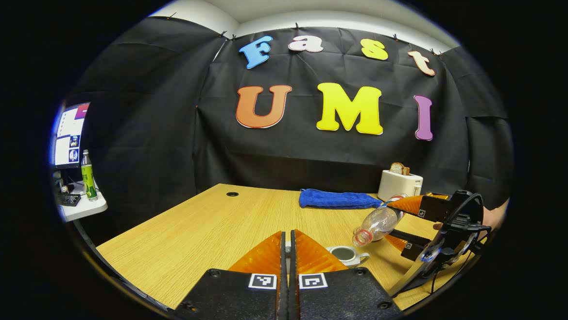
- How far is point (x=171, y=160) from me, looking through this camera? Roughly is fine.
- Point (x=171, y=160) sits about 26 in away.
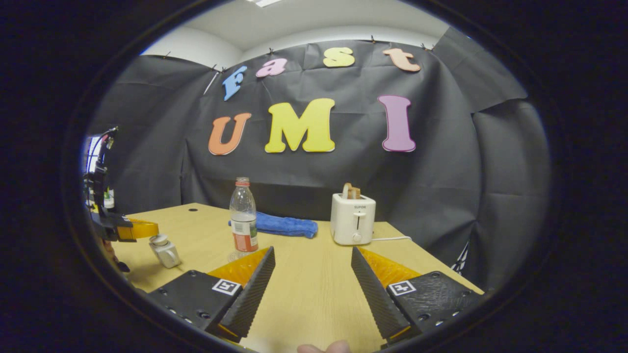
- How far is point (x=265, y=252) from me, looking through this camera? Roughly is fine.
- Point (x=265, y=252) sits about 5 in away.
